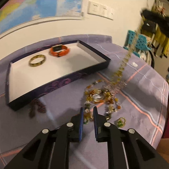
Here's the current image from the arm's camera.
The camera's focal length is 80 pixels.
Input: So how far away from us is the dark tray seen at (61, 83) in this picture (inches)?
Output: 6.7 inches
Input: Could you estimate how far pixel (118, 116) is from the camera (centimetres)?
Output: 14.1 centimetres
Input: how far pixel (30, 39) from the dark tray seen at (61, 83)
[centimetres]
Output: 28.3 centimetres
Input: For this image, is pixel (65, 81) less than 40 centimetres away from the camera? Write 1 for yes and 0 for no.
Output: 1
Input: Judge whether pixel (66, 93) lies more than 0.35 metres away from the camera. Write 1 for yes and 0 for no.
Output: 0
